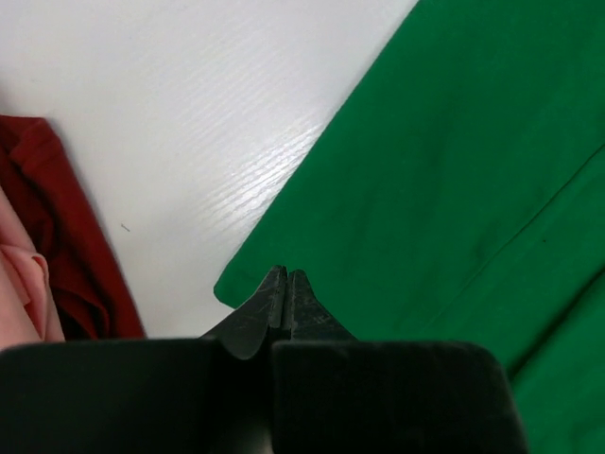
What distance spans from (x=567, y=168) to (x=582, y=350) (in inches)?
3.79

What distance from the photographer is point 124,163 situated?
20.5 centimetres

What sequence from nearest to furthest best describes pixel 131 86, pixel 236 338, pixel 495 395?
pixel 495 395, pixel 236 338, pixel 131 86

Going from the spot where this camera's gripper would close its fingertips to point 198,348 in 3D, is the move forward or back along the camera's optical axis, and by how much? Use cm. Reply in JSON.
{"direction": "back", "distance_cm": 11.3}

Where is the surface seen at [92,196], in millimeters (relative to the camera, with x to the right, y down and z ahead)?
(-123, -21, 212)

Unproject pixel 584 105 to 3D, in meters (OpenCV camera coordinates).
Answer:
(0.125, -0.057, 0.164)

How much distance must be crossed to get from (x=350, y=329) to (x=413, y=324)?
0.035 meters

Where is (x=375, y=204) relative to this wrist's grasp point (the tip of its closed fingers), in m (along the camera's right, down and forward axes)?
(0.042, -0.030, 0.041)

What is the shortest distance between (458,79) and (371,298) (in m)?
0.116

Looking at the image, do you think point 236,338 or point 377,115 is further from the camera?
point 377,115

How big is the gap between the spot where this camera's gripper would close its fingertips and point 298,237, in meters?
0.053

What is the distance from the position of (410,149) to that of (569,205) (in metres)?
0.080

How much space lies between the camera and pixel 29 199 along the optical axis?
19.9 cm

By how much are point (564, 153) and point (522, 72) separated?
4.3 centimetres

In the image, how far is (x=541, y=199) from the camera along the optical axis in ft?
0.580

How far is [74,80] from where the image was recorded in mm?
197

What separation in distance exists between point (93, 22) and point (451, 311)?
9.44 inches

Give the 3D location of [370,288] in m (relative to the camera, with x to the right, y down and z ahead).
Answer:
(0.035, 0.030, 0.202)

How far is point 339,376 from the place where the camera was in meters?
0.032

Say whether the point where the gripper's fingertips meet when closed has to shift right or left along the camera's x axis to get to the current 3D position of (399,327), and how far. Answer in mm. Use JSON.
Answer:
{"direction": "right", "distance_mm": 58}

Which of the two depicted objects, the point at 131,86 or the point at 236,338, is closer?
the point at 236,338

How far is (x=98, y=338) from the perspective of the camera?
21.6 cm

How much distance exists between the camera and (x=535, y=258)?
184 mm

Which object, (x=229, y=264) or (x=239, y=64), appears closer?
(x=239, y=64)

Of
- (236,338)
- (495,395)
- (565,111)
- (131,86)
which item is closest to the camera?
(495,395)

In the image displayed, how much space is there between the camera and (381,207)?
7.49 inches

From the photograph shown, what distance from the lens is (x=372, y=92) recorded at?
0.177 metres
